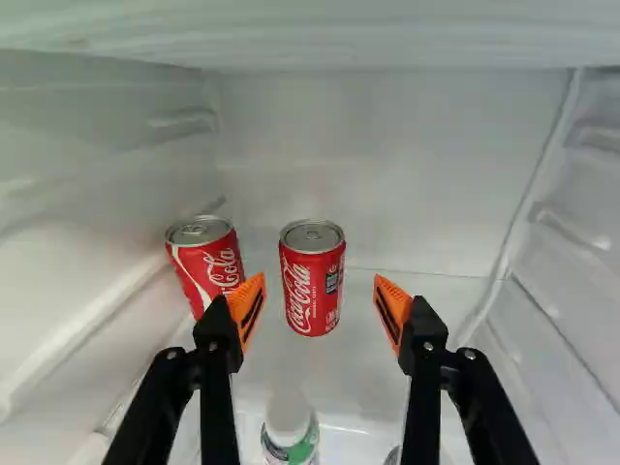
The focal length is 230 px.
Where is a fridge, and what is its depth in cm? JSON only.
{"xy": [449, 130], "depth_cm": 23.8}
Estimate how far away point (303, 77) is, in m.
0.23
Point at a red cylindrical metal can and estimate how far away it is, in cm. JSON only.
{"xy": [313, 244], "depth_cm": 19.0}
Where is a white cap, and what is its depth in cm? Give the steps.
Pixel: (289, 411)
Edge pixels: (266, 412), (310, 423)
Span in the image = sqrt((310 - 266)^2 + (423 - 412)^2) = 45 px
Real span ≈ 4.0 cm
Depth = focal length * real span / span in the image = 230 * 4.0 / 45 = 20.4 cm
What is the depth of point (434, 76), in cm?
21.7
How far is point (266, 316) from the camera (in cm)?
38.5
